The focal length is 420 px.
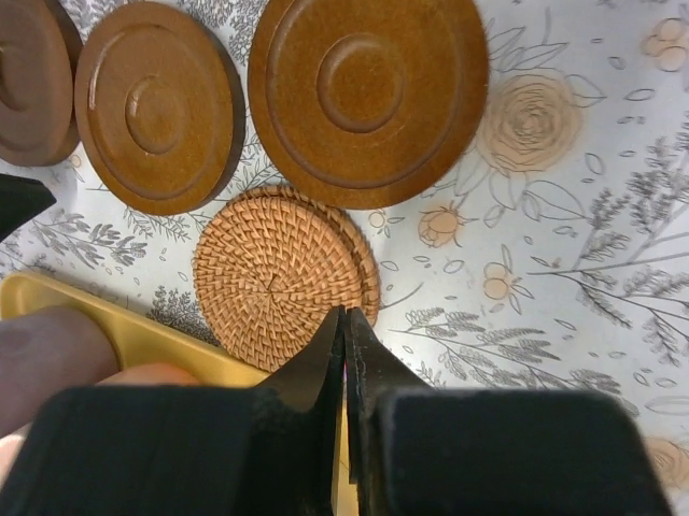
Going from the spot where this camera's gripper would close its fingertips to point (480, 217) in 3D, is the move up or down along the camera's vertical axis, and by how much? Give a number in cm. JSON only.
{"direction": "up", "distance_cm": 3.9}

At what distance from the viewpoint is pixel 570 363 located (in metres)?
0.188

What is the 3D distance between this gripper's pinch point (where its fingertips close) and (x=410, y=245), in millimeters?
66

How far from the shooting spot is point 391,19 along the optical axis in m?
0.172

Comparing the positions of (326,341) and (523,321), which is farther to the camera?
(523,321)

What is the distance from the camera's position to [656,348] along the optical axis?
0.572 feet

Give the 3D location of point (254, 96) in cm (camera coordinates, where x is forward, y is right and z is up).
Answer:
(19.9, -4.4, 7.9)

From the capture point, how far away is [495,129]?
17.6 cm

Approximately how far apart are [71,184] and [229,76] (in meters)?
0.146

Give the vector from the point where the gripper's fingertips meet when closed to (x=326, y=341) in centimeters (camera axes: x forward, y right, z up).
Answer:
(-4.3, -0.5, -0.1)

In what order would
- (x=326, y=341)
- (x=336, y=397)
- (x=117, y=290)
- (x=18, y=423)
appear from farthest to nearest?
(x=117, y=290), (x=18, y=423), (x=326, y=341), (x=336, y=397)

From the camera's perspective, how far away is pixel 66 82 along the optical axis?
9.51 inches

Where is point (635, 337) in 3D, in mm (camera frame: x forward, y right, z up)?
(176, 121, -31)

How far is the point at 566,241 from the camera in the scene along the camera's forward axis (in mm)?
177

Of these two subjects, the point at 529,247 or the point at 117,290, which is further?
the point at 117,290

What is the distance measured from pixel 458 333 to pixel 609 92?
0.118m

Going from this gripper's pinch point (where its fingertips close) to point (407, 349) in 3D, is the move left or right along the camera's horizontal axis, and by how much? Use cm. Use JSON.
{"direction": "right", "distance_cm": 3.1}

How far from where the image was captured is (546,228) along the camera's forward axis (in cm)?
17.8

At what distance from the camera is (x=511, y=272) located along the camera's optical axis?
18.8 centimetres

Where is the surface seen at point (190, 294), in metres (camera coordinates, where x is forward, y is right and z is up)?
(0.260, -0.098, -0.019)

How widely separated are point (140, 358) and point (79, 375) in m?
0.036

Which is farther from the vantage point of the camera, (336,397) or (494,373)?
(494,373)

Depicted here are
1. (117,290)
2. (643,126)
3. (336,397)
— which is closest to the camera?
(336,397)

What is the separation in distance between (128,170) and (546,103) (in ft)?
0.718

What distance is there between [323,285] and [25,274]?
22.9 centimetres

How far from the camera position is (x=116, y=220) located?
267 mm
